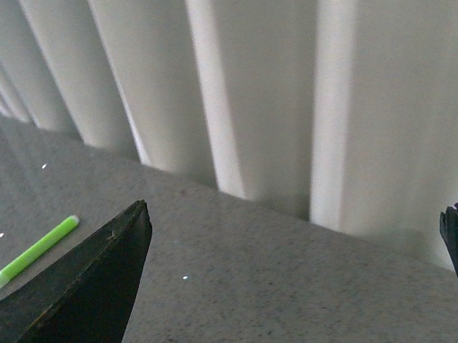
The green marker: still ahead of the fingertips after they advance 60 centimeters in the direction they face?
No

The green marker: lateral and vertical shift needed to align the TCP? Reply in plain English.
You'd go 26.2 centimeters to the left and 26.4 centimeters down.

